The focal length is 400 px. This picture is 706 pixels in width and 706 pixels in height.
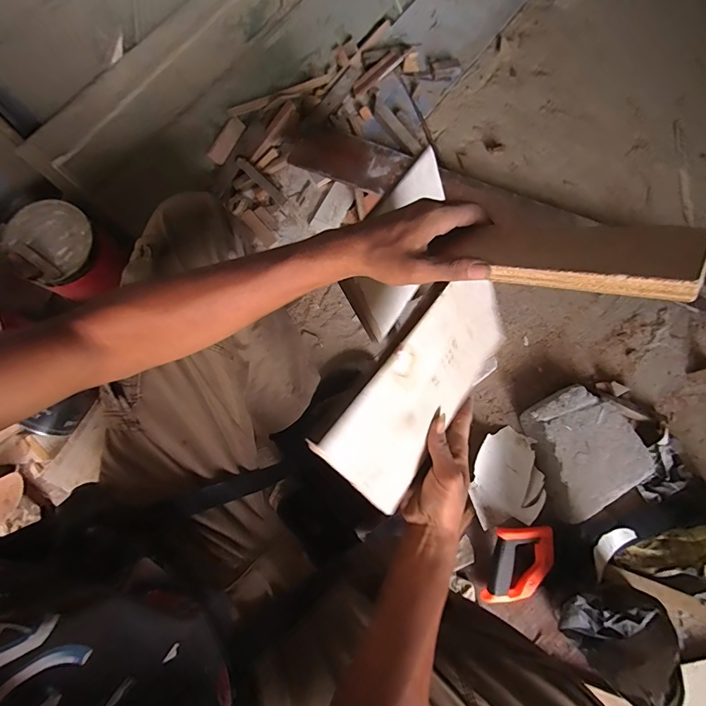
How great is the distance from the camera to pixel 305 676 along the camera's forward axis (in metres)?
0.397

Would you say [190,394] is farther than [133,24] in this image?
No

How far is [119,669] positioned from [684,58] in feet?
5.255

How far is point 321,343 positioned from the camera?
2.662 feet

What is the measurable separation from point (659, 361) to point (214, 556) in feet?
2.931

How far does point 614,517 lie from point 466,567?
27.4cm

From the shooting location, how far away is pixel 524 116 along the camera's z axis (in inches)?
37.49

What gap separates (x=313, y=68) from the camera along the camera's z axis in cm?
91.3

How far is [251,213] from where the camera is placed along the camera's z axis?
2.831ft

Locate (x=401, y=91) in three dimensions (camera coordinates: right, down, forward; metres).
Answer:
(0.116, -0.619, 0.937)

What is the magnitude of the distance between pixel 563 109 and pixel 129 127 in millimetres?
971

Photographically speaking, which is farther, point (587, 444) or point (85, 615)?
point (587, 444)

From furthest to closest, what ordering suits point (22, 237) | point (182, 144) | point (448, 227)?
point (182, 144)
point (22, 237)
point (448, 227)

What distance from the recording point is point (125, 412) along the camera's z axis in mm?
432

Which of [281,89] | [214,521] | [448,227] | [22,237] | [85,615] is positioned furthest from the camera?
[281,89]

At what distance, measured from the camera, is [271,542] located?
0.428 metres

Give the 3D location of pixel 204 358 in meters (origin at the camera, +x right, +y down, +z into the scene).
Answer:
(-0.166, 0.006, 0.443)

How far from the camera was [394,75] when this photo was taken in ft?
3.088

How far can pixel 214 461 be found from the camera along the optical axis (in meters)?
0.439

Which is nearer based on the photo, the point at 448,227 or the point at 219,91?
the point at 448,227

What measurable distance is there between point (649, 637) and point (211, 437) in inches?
28.97

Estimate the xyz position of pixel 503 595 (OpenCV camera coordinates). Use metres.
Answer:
(0.256, 0.412, 0.673)

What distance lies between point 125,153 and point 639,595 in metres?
1.126
